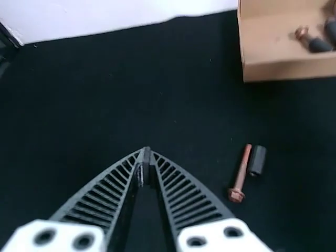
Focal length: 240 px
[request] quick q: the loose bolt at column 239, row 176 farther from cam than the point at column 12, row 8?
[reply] No
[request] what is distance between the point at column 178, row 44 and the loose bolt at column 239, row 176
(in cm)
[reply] 27 cm
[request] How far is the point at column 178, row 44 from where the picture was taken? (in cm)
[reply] 43 cm
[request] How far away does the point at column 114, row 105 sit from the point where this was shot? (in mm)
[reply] 392 mm
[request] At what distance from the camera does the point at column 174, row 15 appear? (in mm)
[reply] 465 mm
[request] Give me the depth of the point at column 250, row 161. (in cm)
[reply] 27 cm
